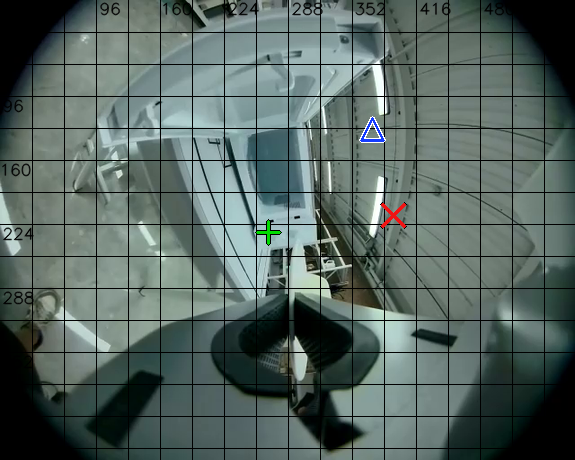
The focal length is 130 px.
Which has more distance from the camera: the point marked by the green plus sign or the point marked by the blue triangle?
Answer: the point marked by the blue triangle
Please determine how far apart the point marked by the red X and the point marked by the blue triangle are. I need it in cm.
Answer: 189 centimeters
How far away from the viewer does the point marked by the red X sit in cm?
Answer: 203 centimeters
